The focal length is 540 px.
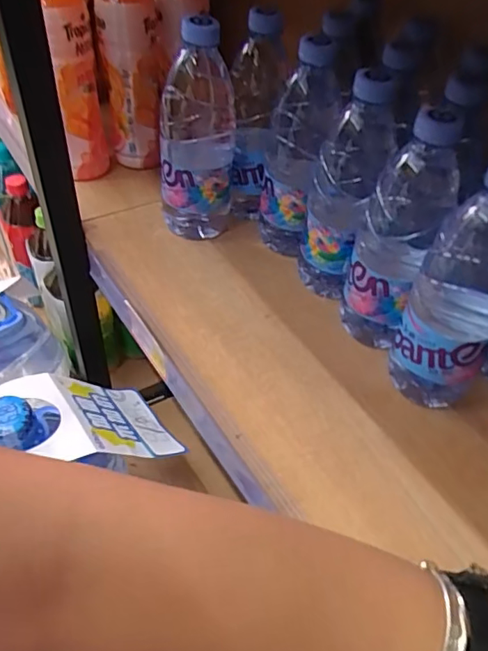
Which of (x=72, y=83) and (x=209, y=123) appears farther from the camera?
(x=72, y=83)

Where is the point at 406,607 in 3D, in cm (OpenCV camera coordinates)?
(6.8, 11.8, 21.8)

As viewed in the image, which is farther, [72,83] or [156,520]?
[72,83]

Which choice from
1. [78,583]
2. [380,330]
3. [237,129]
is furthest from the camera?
[237,129]

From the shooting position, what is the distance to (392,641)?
211 mm

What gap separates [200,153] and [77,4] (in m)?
0.171

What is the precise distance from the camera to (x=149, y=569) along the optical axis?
196 mm

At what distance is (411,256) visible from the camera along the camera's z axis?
402 mm

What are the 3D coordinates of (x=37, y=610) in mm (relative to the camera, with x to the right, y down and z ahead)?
(-73, 100, 188)

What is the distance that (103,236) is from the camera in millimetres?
568

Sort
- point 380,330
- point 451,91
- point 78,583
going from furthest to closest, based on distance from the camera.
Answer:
point 380,330 > point 451,91 > point 78,583

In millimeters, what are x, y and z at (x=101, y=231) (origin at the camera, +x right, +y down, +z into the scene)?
(-149, -98, 575)

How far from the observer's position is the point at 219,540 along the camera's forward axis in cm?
20.3

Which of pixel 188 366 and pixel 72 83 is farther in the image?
pixel 72 83

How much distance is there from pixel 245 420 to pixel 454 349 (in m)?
0.166

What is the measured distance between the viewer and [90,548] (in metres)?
0.192

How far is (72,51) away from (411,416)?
46.5 centimetres

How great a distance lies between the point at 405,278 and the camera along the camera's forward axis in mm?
412

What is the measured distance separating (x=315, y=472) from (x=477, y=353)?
147 mm

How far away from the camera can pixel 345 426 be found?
418 mm

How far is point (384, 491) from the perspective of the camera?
1.238 ft

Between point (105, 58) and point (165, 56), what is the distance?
0.221ft

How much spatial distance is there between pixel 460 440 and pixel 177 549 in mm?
291
